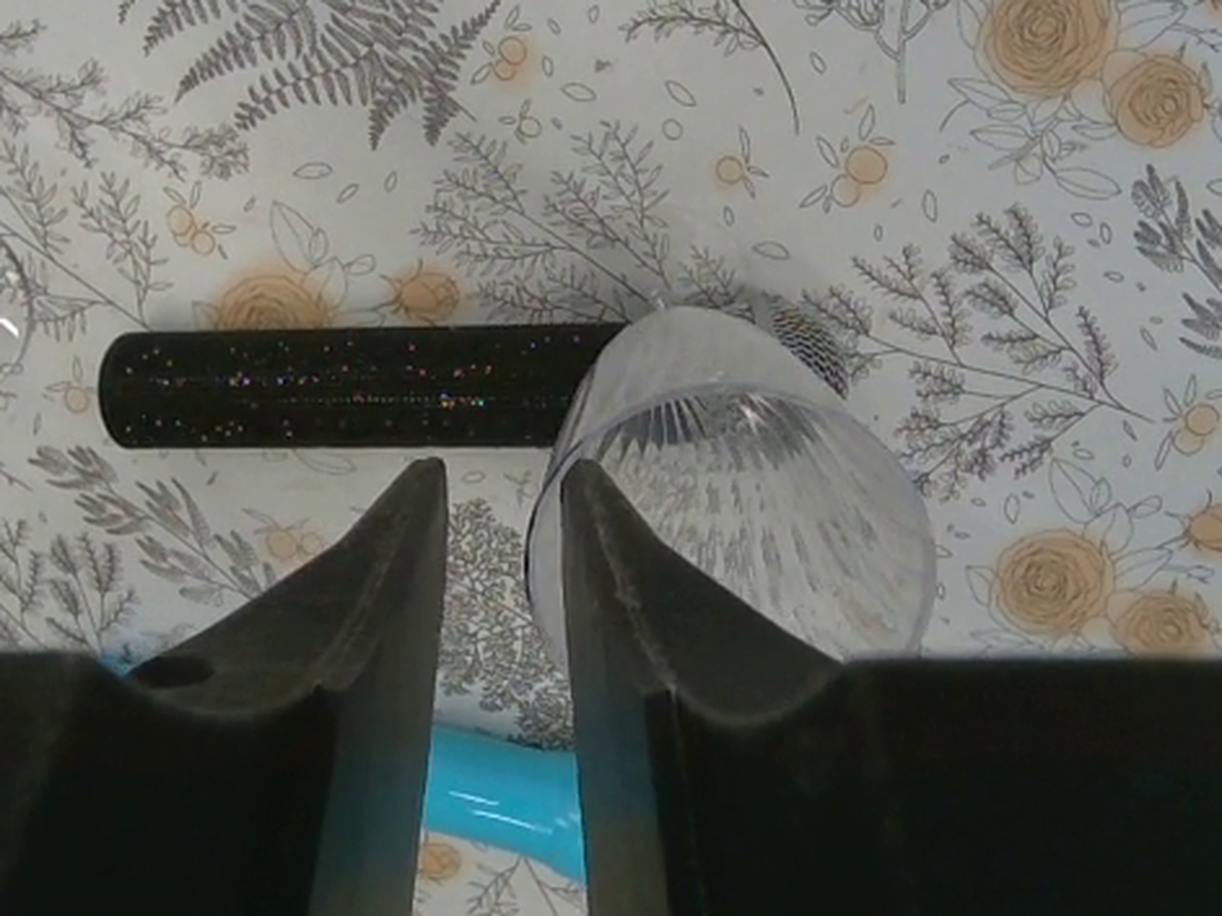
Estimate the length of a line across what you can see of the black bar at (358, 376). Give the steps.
Real size ≈ 3.7 cm
Opposite edges: (358, 331), (360, 448)
Apparent size = sqrt((360 - 358)^2 + (448 - 331)^2) = 117 px
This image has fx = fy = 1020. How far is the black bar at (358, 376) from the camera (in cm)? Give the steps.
Depth = focal length * real size / apparent size = 1020 * 3.7 / 117 = 32.3 cm
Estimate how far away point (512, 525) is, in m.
0.357
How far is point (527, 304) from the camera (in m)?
0.339
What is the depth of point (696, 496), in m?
0.305
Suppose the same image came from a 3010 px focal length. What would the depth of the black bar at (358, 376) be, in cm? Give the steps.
Depth = focal length * real size / apparent size = 3010 * 3.7 / 117 = 95.2 cm
